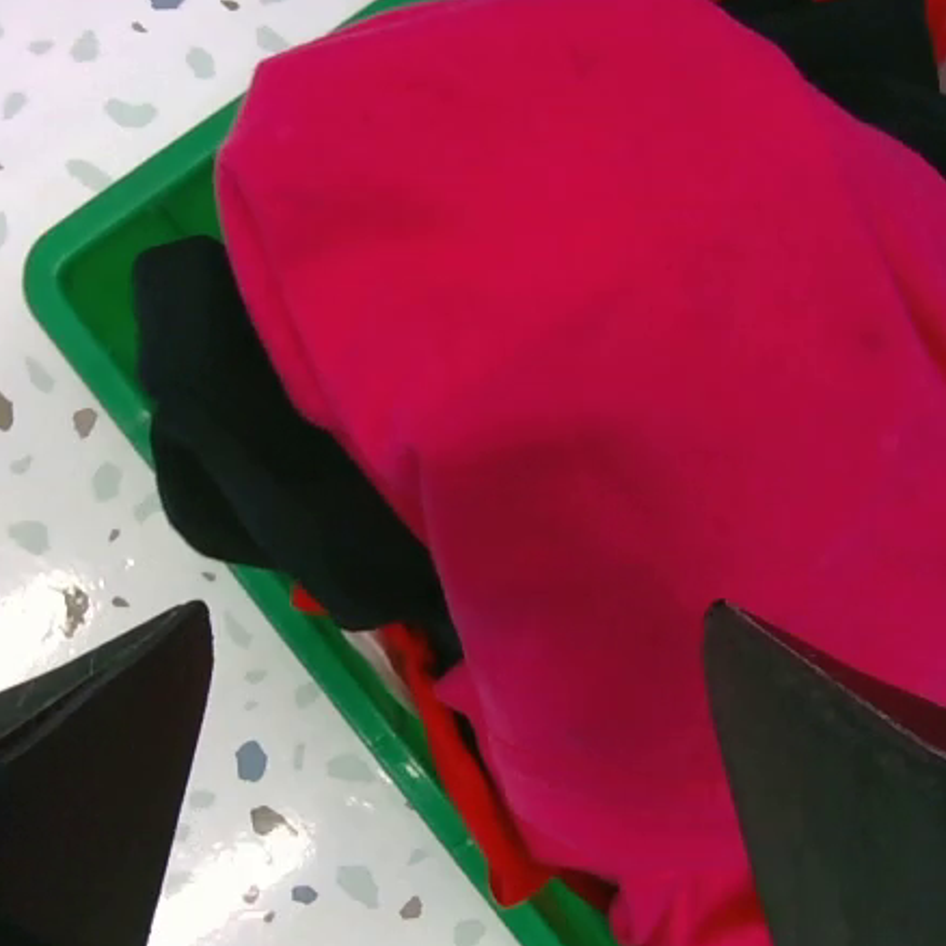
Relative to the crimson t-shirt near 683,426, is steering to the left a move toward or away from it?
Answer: away from
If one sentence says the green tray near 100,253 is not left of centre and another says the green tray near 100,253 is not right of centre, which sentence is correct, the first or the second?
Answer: the second
